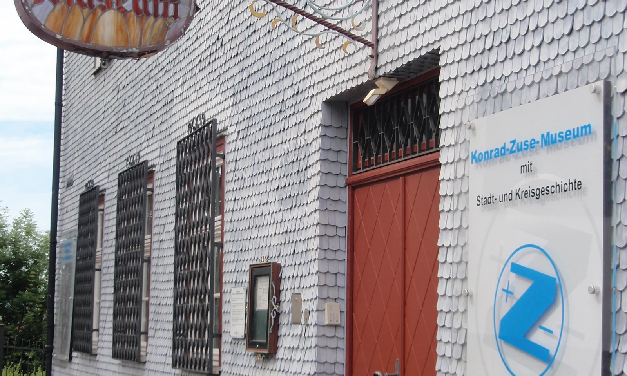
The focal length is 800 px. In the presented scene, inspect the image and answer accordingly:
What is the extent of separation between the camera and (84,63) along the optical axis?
16750 millimetres

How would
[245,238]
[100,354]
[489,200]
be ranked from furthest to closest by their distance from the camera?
1. [100,354]
2. [245,238]
3. [489,200]

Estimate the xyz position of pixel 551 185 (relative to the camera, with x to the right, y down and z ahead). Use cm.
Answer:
(137, -1, 462)

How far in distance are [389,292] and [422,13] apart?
2.29 meters

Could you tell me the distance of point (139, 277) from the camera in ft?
39.2

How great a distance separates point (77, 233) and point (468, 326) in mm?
12009

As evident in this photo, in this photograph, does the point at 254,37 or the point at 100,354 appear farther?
the point at 100,354

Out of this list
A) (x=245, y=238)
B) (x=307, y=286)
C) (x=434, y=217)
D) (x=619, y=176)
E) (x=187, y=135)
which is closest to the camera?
(x=619, y=176)

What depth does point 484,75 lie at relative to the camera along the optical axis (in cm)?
541

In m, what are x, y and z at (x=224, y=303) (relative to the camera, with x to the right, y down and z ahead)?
(-1.02, 1.33, 9.21)

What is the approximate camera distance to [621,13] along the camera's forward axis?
438cm

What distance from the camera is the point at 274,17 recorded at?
28.5 ft

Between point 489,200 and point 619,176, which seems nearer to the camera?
point 619,176

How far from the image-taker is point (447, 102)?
5746 millimetres

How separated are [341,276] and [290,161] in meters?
1.36

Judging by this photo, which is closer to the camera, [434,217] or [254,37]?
[434,217]

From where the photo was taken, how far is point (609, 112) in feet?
14.1

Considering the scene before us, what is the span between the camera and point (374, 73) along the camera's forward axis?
6.65 m

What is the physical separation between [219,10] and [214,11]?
17 centimetres

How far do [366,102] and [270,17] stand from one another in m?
2.72

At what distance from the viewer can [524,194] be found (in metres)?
4.84

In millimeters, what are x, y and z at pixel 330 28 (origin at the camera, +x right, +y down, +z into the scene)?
(140, -1313, 6582)

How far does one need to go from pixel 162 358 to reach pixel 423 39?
6.61 meters
